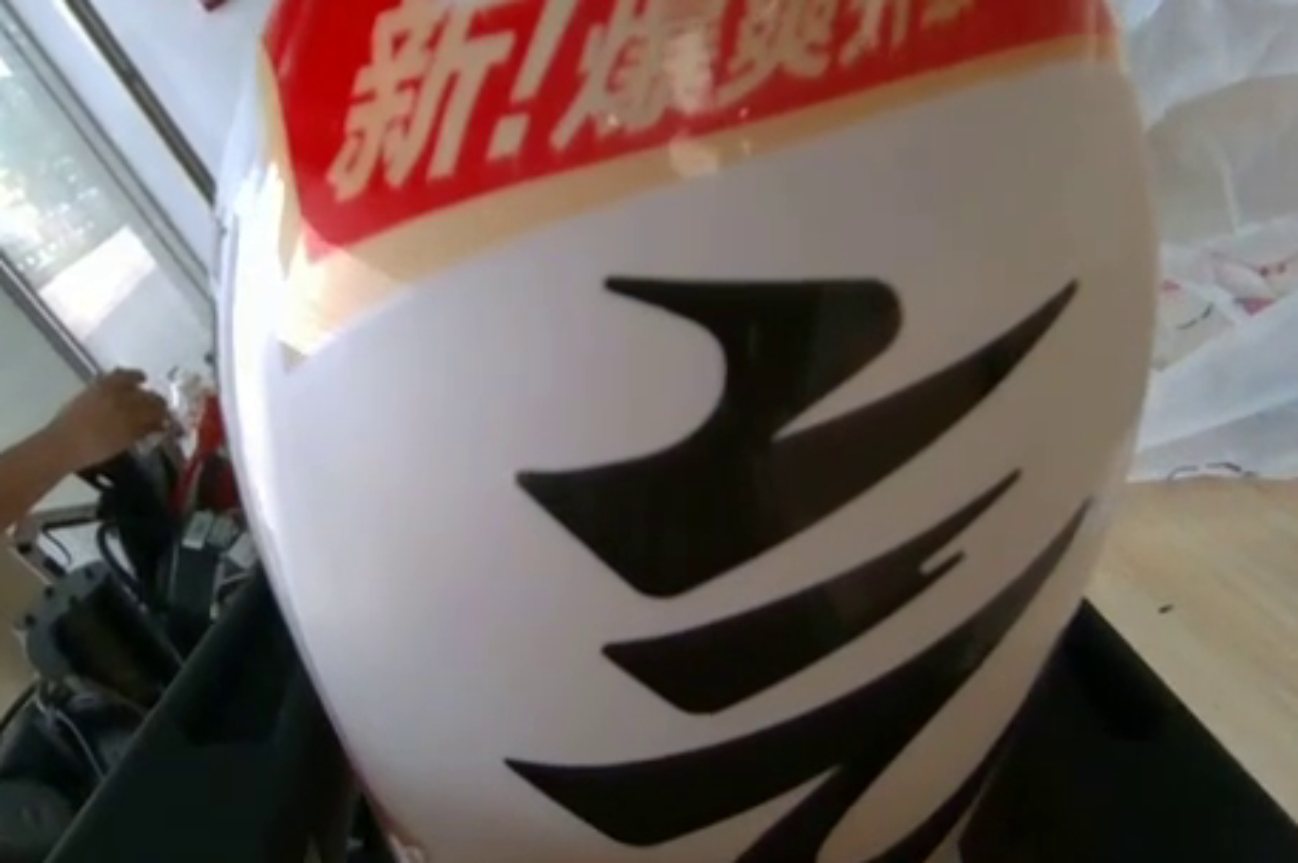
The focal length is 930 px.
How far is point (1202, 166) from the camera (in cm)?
49.5
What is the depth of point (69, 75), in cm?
261.5
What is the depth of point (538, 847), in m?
0.076
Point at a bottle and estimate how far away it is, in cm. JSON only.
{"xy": [691, 305], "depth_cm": 5.4}
